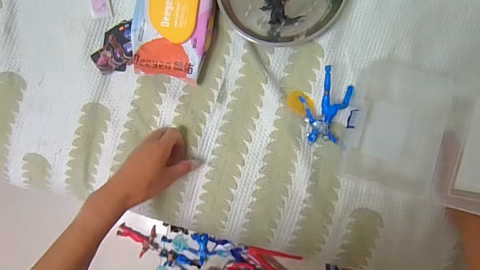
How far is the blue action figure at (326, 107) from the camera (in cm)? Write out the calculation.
Endpoints: (331, 67), (307, 141)
Real span ≈ 10.8 cm
Span in pixels = √((331 − 307)² + (141 − 67)²) = 78 px
Focal length ≈ 340 px
Depth = focal length × real span / span in pixels = 340 × 10.8 / 78 = 47.1 cm
